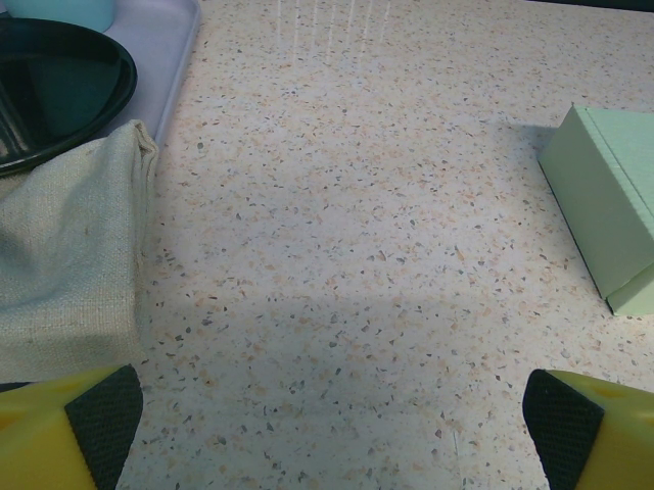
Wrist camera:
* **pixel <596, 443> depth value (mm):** 70
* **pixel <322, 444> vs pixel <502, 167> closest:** pixel <322, 444>
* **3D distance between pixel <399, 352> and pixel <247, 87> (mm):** 197
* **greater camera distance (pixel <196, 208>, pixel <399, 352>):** pixel <196, 208>
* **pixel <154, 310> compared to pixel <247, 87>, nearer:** pixel <154, 310>
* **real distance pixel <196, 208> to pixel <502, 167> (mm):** 181
